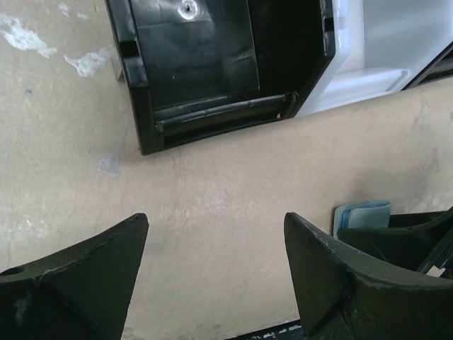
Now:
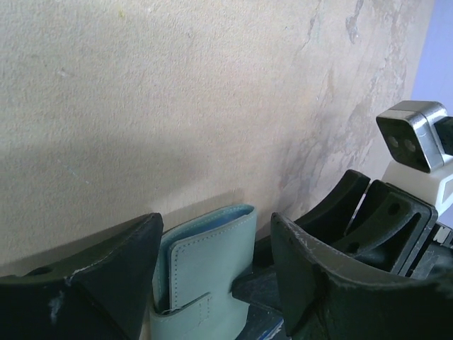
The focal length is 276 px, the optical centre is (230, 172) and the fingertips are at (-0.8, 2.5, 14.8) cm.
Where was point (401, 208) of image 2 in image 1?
out of view
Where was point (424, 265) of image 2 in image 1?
out of view
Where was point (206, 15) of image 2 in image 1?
[343, 130]
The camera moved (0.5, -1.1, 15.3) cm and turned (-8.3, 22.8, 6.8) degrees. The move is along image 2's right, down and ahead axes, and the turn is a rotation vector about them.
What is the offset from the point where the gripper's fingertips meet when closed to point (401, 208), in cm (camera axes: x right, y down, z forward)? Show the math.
Same point in image 1: out of view, so can't triangulate
Depth: about 15.9 cm
Right of the camera: about 10.0 cm
Down from the camera: about 2.1 cm
From the fingertips = (right, down, depth) - fingertips = (10.0, 2.1, 15.9) - (-0.8, 2.5, 14.8) = (10.8, -0.4, 1.1) cm
Would closing now pinch that exact spot? no
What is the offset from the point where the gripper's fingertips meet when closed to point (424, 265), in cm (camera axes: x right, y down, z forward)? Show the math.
Same point in image 1: out of view, so can't triangulate
Depth: about 16.6 cm
Right of the camera: about 11.9 cm
Down from the camera: about 5.7 cm
From the fingertips = (right, down, depth) - fingertips = (11.9, 5.7, 16.6) - (-0.8, 2.5, 14.8) = (12.7, 3.2, 1.8) cm
Would closing now pinch that exact spot? no
